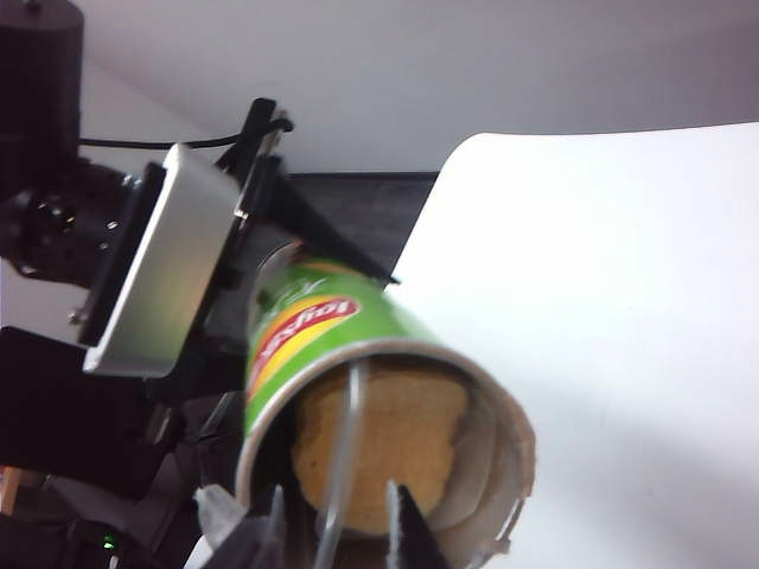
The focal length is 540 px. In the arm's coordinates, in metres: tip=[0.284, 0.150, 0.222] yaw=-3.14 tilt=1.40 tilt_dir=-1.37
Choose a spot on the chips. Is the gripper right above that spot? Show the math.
Chips: pixel (390, 432)
Where the gripper would land: below the picture
Error right in the picture ≈ -0.025 m
Error up in the picture ≈ 0.034 m
Picture right, in the arm's axes = (cos(yaw), sin(yaw)) = (cos(-3.14), sin(-3.14)) = (-1.000, -0.002)
Picture up, in the arm's axes = (-sin(yaw), cos(yaw)) = (0.002, -1.000)
Move = error right * picture right + error up * picture up = -0.025 * (-1.000, -0.002) + 0.034 * (0.002, -1.000) = (0.025, -0.034) m
Target = tip + move = (0.284, 0.150) + (0.025, -0.034) = (0.309, 0.116) m
Distance to move = sqrt(0.025^2 + (-0.034)^2) = 0.042 m
Lined up (within 0.02 m)? 0.042 >= 0.02, so no
